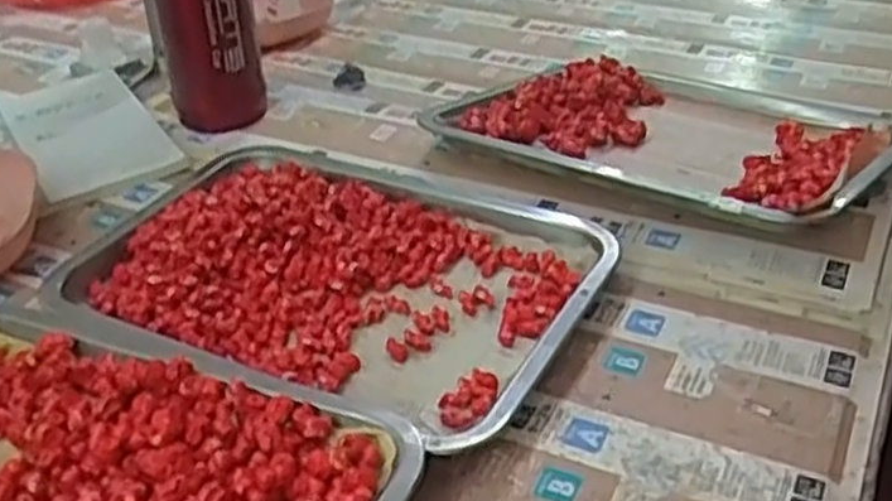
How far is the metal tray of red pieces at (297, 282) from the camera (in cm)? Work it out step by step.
Endpoints: (42, 297), (618, 245)
Physical size ≈ 35.8 cm
Apparent size = √((618 - 42)² + (297 - 245)²) = 578 px
Focal length ≈ 970 px
Depth = focal length · physical size / apparent size = 970 · 35.8 / 578 = 60.1 cm
